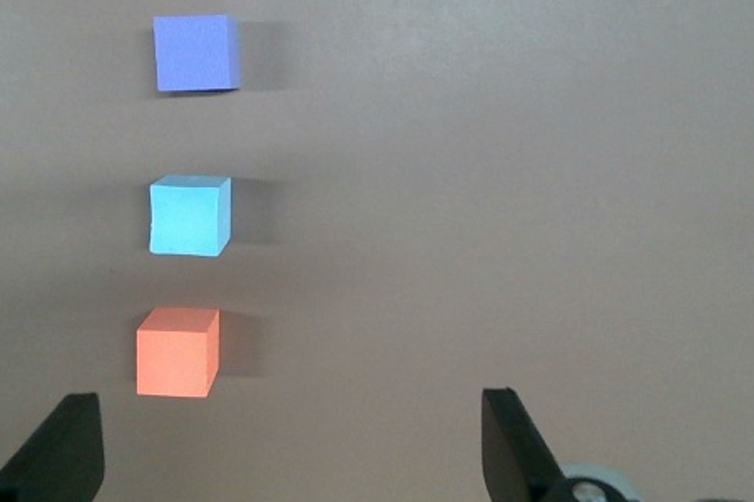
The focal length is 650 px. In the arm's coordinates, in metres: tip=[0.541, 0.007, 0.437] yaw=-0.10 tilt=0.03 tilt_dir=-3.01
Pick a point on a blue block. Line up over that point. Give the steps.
Blue block: at (191, 218)
Where the gripper would land: (331, 173)
Gap right in the image ~ -0.114 m
Gap up in the image ~ -0.028 m
Image right, in the arm's axes = (cos(yaw), sin(yaw)) = (cos(-0.10), sin(-0.10)) = (0.995, -0.100)
Image up, in the arm's axes = (-sin(yaw), cos(yaw)) = (0.100, 0.995)
Move = gap right * image right + gap up * image up = -0.114 * (0.995, -0.100) + (-0.028) * (0.100, 0.995) = (-0.116, -0.016) m
New position = tip + move = (0.541, 0.007) + (-0.116, -0.016) = (0.425, -0.009) m
Length of the move = sqrt((-0.116)**2 + (-0.016)**2) = 0.117 m
Already lined up (within 0.02 m)? 0.117 >= 0.02, so no
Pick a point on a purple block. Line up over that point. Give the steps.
Purple block: at (196, 52)
Where the gripper would land: (331, 173)
Gap right in the image ~ -0.107 m
Gap up in the image ~ 0.108 m
Image right, in the arm's axes = (cos(yaw), sin(yaw)) = (cos(-0.10), sin(-0.10)) = (0.995, -0.100)
Image up, in the arm's axes = (-sin(yaw), cos(yaw)) = (0.100, 0.995)
Move = gap right * image right + gap up * image up = -0.107 * (0.995, -0.100) + 0.108 * (0.100, 0.995) = (-0.096, 0.118) m
New position = tip + move = (0.541, 0.007) + (-0.096, 0.118) = (0.445, 0.125) m
Length of the move = sqrt((-0.096)**2 + 0.118**2) = 0.152 m
Already lined up (within 0.02 m)? 0.152 >= 0.02, so no
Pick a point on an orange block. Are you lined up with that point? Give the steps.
Orange block: at (178, 353)
Where the gripper would land: (331, 173)
Gap right in the image ~ -0.133 m
Gap up in the image ~ -0.149 m
Image right, in the arm's axes = (cos(yaw), sin(yaw)) = (cos(-0.10), sin(-0.10)) = (0.995, -0.100)
Image up, in the arm's axes = (-sin(yaw), cos(yaw)) = (0.100, 0.995)
Move = gap right * image right + gap up * image up = -0.133 * (0.995, -0.100) + (-0.149) * (0.100, 0.995) = (-0.147, -0.135) m
New position = tip + move = (0.541, 0.007) + (-0.147, -0.135) = (0.394, -0.128) m
Length of the move = sqrt((-0.147)**2 + (-0.135)**2) = 0.200 m
Lined up (within 0.02 m)? 0.200 >= 0.02, so no
